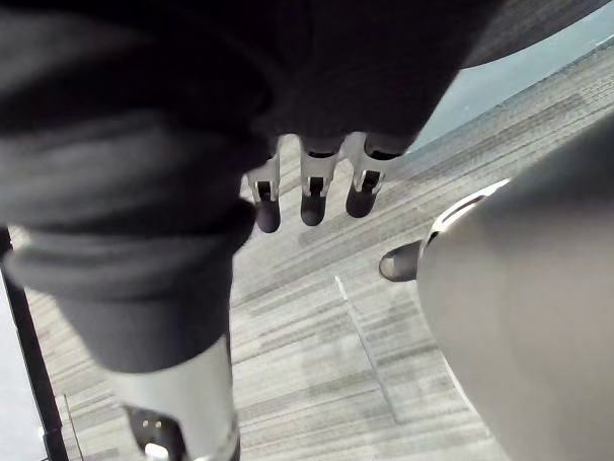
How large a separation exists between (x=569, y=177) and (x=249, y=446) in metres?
0.785

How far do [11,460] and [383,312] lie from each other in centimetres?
100.4

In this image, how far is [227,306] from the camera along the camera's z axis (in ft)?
0.227

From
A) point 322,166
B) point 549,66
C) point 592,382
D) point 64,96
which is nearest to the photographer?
point 64,96

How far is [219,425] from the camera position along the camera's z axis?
0.071 meters

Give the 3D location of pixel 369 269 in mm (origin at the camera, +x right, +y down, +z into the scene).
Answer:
(124, 78, 609)

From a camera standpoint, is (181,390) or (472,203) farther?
(472,203)

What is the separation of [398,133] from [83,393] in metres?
1.134

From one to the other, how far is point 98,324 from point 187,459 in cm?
4.0

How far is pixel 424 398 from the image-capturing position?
0.555 m

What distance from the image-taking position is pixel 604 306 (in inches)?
3.42

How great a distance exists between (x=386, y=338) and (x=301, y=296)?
19.2cm

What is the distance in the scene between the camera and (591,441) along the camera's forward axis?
92 mm

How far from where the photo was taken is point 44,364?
86.6 centimetres

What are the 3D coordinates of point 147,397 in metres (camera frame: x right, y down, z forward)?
(-0.033, 0.035, 0.061)

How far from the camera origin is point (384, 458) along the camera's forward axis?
56.7 cm

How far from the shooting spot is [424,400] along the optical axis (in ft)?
1.819

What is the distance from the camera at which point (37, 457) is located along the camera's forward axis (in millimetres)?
749

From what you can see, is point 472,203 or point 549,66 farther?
point 549,66

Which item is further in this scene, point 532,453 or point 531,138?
point 531,138

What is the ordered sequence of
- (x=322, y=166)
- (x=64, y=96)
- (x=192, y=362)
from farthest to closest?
(x=322, y=166) → (x=192, y=362) → (x=64, y=96)

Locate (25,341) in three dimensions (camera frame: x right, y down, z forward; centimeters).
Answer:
(-83.4, 33.0, 85.2)
